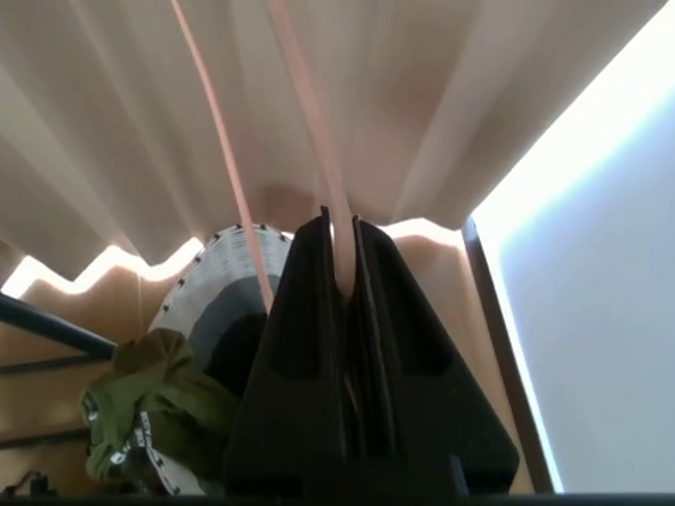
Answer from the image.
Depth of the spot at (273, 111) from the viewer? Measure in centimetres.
67.0 centimetres

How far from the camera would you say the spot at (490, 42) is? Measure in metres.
0.618 metres

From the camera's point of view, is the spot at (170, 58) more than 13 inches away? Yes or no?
Yes

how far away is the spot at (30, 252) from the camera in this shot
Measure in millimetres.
827 millimetres

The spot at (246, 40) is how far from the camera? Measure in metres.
0.533 metres

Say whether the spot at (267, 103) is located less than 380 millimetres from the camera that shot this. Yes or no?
No

